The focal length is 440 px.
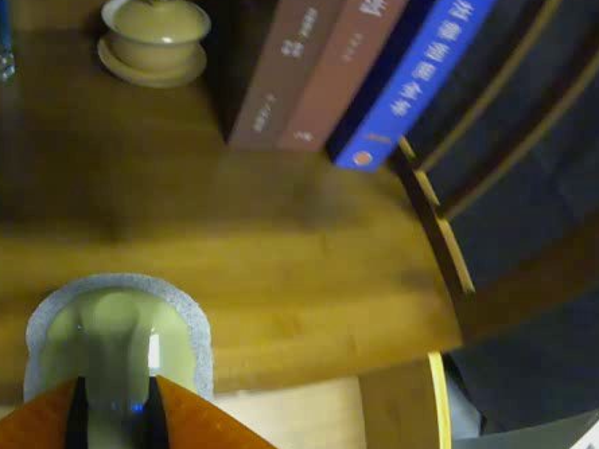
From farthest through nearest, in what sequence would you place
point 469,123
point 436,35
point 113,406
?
point 469,123 > point 436,35 > point 113,406

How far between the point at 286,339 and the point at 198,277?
0.067 metres

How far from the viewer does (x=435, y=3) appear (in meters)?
0.214

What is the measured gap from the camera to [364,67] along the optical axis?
0.882ft

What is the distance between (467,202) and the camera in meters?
0.308

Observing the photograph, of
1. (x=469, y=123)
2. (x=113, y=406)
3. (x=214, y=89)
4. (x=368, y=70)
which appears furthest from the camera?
(x=214, y=89)

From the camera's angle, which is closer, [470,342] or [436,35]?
[436,35]

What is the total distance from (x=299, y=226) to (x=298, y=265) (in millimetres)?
33

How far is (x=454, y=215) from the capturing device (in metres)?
0.326

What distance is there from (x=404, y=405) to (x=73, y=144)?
0.335m

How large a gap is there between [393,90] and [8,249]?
0.265 m

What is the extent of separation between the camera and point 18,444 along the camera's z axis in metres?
0.076

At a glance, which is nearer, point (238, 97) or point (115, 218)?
point (115, 218)

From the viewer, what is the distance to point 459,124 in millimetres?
301

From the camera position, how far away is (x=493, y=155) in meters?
0.279

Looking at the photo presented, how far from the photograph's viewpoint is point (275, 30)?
22.8cm

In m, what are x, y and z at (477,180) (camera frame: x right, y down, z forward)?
(0.130, -0.031, 0.295)

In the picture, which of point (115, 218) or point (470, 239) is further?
point (470, 239)

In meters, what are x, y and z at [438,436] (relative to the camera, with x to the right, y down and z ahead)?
(0.121, 0.173, 0.282)

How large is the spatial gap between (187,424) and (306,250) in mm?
194

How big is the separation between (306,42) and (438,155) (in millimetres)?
150

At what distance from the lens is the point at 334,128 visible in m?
0.329

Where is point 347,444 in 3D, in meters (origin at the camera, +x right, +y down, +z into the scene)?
(0.061, 0.211, 0.338)
